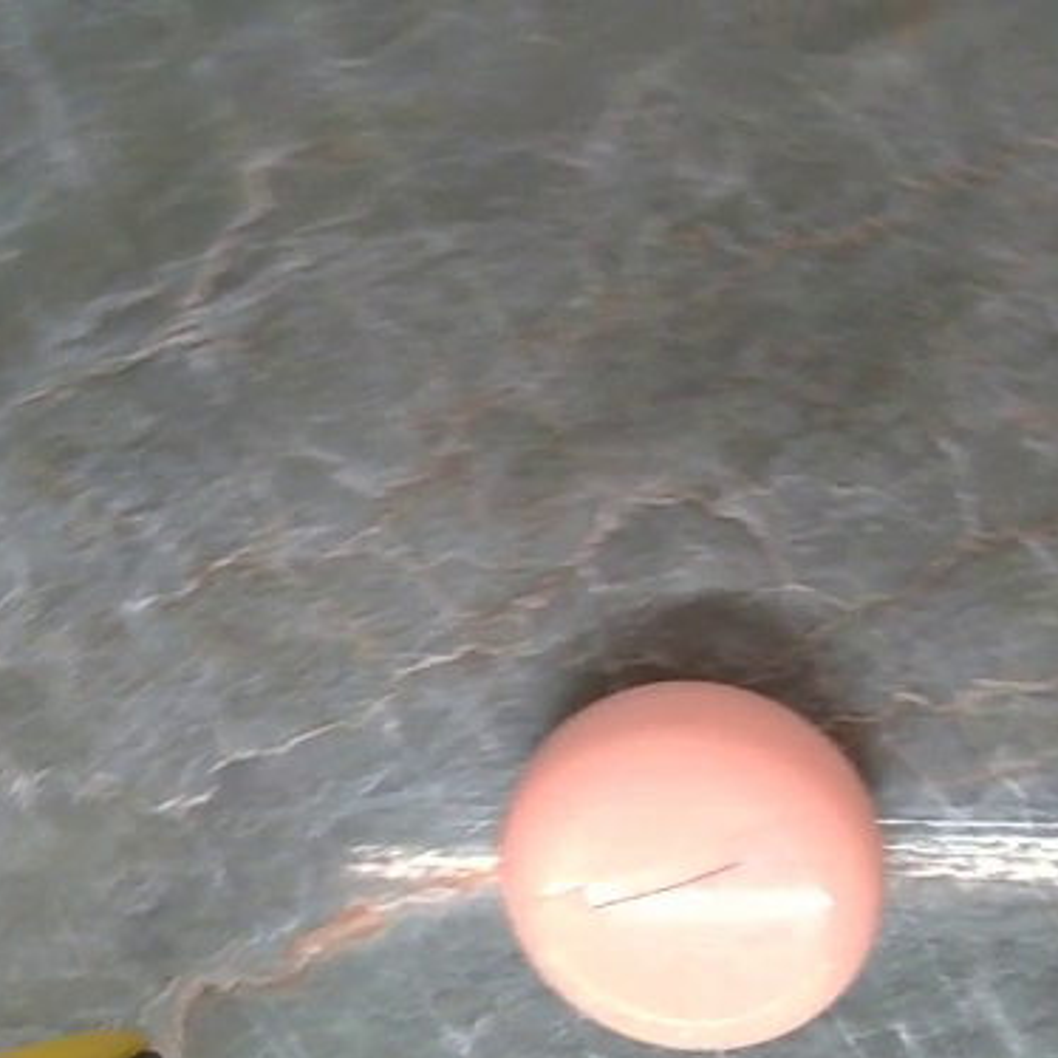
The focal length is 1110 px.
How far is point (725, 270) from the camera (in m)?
0.128
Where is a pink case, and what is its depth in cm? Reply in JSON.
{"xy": [691, 864], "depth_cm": 13.3}
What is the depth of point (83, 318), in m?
0.143
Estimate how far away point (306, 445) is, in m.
0.144
